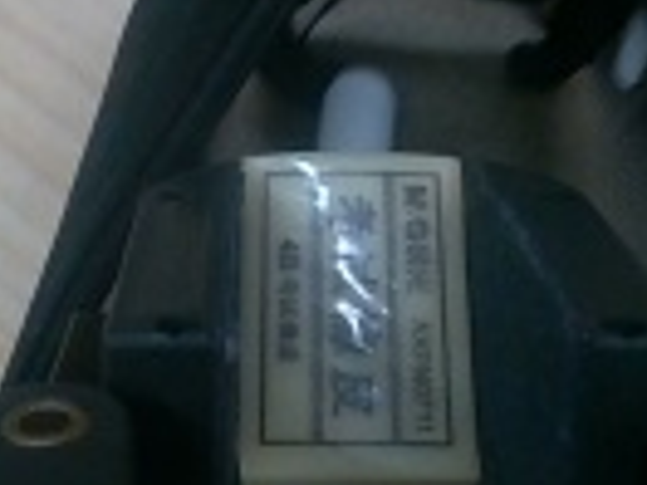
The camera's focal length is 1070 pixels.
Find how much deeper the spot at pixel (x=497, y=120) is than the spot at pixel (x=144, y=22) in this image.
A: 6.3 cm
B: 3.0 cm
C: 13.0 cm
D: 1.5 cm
A

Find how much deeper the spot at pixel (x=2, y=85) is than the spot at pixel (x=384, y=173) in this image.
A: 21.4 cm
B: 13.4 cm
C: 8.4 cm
C

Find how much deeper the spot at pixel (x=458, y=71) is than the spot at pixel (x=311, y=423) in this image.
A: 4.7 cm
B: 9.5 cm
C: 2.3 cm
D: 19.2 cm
B

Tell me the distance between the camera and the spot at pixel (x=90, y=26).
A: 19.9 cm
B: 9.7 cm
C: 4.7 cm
A

